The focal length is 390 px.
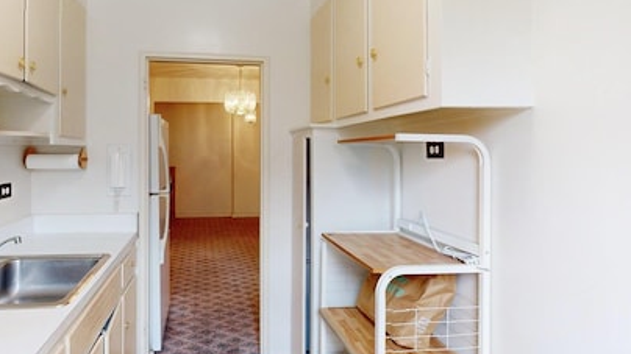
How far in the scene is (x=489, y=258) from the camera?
148 cm

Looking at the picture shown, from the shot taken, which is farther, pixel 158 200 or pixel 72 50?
pixel 158 200

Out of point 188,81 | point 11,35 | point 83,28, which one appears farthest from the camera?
point 188,81

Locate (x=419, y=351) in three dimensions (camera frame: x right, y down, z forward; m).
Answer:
(0.36, 0.64, 1.58)

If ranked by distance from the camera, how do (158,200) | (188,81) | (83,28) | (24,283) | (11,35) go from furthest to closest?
(188,81) > (158,200) > (83,28) > (24,283) > (11,35)

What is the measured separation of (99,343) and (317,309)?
3.47 feet

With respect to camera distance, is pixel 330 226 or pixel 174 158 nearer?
pixel 330 226

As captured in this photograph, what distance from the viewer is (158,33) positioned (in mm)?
2300

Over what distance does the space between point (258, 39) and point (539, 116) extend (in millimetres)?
1773

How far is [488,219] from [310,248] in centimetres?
99

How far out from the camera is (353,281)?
213cm

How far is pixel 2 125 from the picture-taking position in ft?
5.28

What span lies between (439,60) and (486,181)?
495 mm

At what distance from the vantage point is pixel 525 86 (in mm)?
1261

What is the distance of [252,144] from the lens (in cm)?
741

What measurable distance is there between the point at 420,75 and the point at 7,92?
164cm

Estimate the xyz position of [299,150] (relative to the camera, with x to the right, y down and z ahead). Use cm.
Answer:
(-12, -16, 228)

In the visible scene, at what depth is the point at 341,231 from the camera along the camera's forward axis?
210 cm

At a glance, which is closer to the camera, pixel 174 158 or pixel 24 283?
pixel 24 283

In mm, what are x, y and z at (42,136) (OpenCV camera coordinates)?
(-1284, -189, 1603)

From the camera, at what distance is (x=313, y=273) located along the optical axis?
2.12 metres

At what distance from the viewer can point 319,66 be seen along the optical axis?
2363 millimetres

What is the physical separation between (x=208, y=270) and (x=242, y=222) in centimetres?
272
